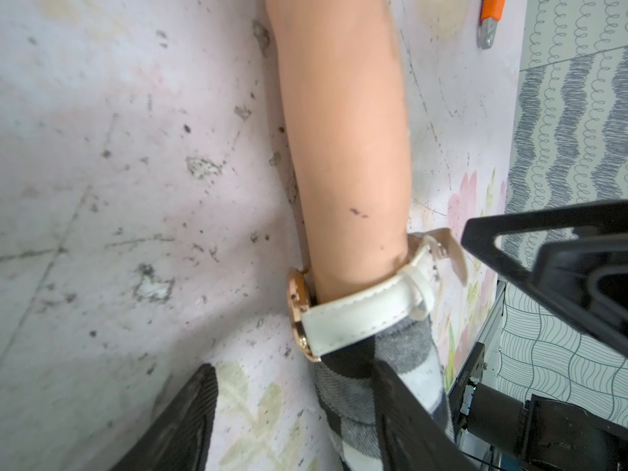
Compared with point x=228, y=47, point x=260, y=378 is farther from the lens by 3.0 cm.
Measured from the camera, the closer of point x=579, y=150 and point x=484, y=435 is point x=484, y=435.
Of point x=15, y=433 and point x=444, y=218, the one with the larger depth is point x=444, y=218.
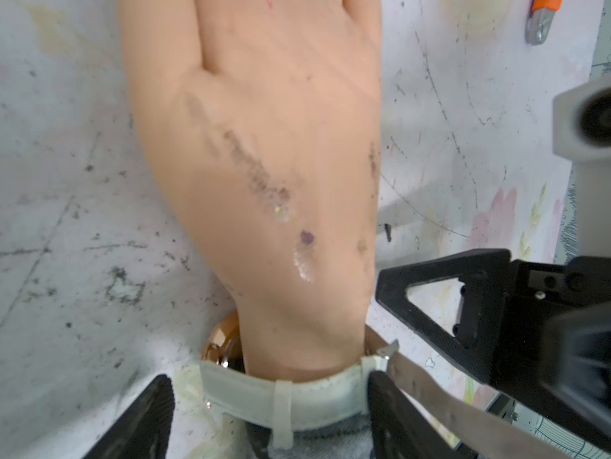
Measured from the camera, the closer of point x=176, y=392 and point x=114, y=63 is point x=114, y=63.
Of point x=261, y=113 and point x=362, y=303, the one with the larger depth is point x=362, y=303.
